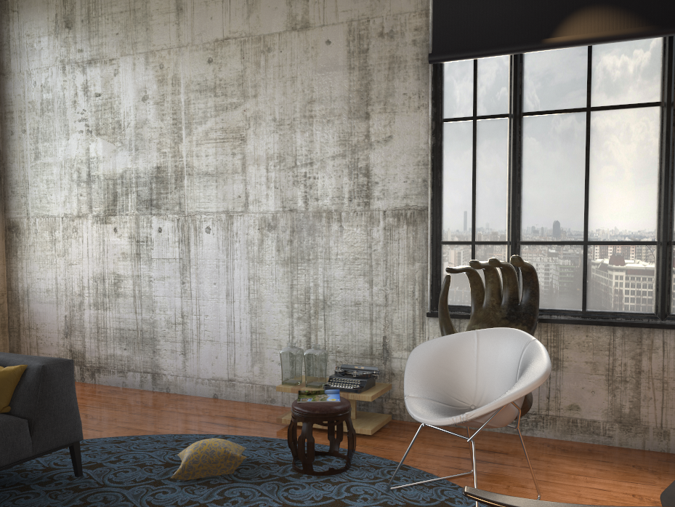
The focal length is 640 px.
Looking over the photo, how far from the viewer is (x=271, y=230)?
614 cm

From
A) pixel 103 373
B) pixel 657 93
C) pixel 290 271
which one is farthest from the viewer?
pixel 103 373

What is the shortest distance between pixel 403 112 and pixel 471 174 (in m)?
0.80

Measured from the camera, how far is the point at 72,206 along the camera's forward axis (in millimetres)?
7195

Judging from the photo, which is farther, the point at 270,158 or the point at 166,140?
the point at 166,140

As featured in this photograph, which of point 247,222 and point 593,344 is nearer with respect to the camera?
point 593,344

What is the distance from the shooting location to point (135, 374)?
22.6ft

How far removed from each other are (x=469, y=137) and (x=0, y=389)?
13.0ft

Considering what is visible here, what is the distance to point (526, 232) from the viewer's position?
5.26 meters

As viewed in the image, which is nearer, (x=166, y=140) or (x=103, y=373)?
(x=166, y=140)

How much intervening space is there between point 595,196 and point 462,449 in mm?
2220

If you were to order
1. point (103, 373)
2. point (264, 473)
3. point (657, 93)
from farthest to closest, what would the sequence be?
point (103, 373) → point (657, 93) → point (264, 473)

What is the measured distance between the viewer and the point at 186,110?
6.51m

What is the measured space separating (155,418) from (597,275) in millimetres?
3963

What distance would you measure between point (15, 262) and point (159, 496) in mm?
4702

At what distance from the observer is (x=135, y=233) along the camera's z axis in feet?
22.4

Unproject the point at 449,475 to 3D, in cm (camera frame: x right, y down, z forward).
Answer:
(76, 151, 432)

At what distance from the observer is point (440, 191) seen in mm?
5538

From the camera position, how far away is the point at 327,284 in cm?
591

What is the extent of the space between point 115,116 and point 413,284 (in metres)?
3.72

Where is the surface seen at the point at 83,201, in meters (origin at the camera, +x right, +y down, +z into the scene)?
(-2.79, -0.57, 7.13)

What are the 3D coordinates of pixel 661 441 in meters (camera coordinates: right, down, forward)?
(2.44, 1.41, 4.77)

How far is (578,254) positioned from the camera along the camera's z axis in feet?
16.7
